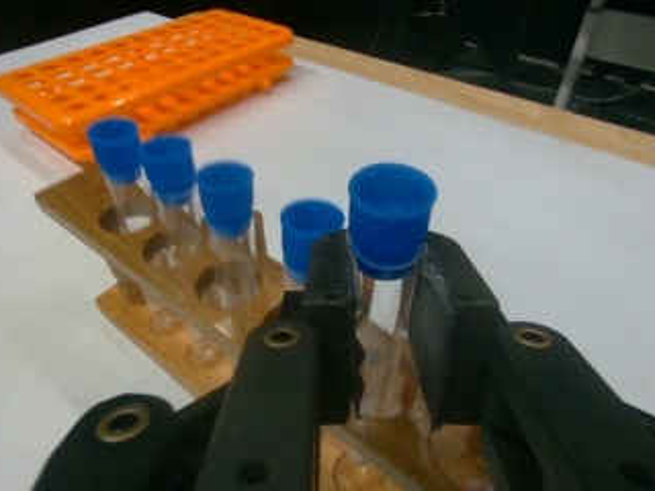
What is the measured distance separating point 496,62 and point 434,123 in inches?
61.32

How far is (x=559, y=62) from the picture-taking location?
6.404ft

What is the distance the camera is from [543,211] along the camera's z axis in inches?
12.10

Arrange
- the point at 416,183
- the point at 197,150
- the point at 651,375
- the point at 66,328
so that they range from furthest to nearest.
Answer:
the point at 197,150 → the point at 66,328 → the point at 651,375 → the point at 416,183

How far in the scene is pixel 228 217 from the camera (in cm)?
12.9

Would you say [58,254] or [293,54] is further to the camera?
[293,54]

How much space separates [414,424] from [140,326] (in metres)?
0.174

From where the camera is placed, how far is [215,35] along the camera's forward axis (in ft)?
1.430

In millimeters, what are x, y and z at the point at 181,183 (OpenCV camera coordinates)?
(-47, -20, 143)

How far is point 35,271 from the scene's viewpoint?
276 millimetres

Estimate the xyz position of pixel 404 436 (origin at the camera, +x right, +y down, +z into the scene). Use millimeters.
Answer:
(16, 41, 95)

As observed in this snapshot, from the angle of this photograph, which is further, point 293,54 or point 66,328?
point 293,54

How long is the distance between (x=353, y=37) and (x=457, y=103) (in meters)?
1.242

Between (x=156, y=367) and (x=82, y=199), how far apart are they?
90mm

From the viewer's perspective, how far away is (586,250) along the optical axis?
10.99 inches

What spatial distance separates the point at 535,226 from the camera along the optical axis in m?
0.297

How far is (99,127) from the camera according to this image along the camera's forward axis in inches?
6.00
